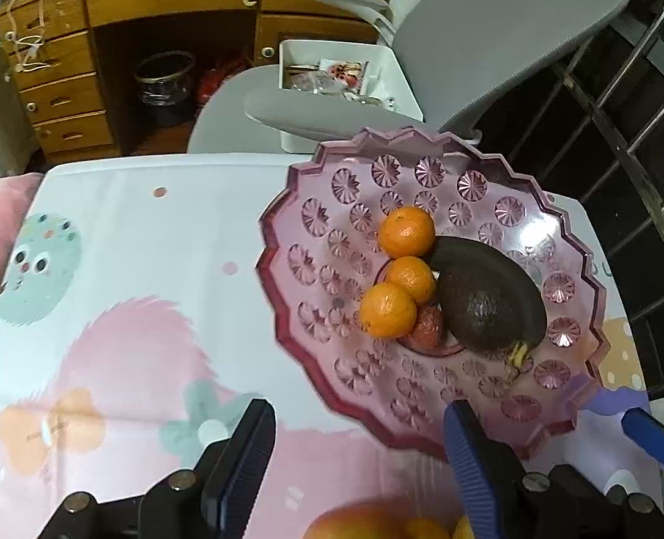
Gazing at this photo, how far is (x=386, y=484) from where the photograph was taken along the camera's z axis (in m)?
0.23

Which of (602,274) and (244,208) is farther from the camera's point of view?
(602,274)

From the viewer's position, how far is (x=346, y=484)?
0.22m

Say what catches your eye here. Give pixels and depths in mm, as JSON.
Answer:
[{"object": "avocado", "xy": [485, 300], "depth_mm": 253}, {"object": "lychee", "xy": [426, 326], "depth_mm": 259}, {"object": "tablecloth", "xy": [124, 291], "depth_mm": 269}]

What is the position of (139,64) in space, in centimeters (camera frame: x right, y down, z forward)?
(-71.8, -78.2, 111.8)

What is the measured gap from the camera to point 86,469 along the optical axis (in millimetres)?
196

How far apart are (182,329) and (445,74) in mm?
530

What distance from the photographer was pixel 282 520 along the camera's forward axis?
0.20 metres

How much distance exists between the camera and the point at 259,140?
668 mm

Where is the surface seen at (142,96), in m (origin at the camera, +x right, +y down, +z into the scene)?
(-0.686, -0.641, 1.139)

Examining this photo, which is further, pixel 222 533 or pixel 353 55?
pixel 353 55

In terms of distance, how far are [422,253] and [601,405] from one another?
0.770 ft

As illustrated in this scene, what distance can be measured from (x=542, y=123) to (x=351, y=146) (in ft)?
1.92

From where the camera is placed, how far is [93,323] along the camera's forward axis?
25.2cm

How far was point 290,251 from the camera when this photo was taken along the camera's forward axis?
0.802 ft

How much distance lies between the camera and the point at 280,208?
0.25 meters

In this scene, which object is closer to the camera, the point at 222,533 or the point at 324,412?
the point at 222,533

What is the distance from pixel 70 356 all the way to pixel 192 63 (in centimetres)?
126.8
